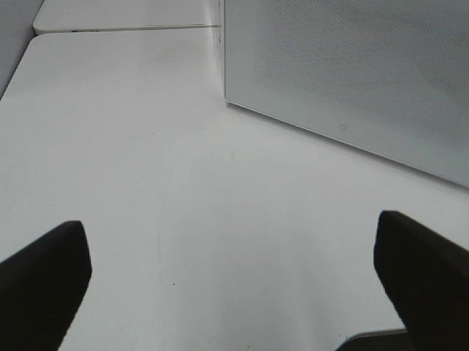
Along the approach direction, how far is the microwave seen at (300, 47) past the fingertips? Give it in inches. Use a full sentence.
In the gripper's forward direction, the gap from the tips to the microwave seen at (300, 47) measures 12.1 in.
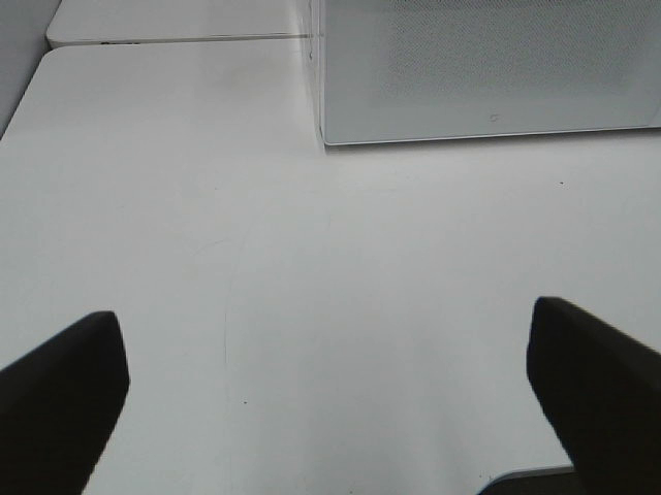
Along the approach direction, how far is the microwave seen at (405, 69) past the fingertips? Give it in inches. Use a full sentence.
In the gripper's forward direction, the gap from the tips to the microwave seen at (405, 69) measures 15.3 in.
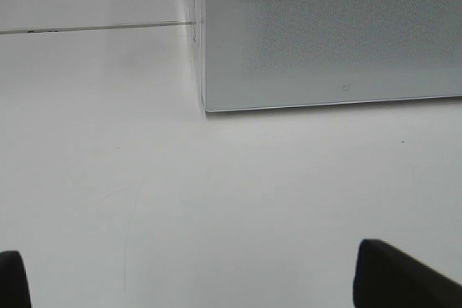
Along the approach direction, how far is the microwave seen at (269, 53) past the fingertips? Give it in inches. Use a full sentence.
In the gripper's forward direction, the gap from the tips to the microwave seen at (269, 53) measures 15.2 in.
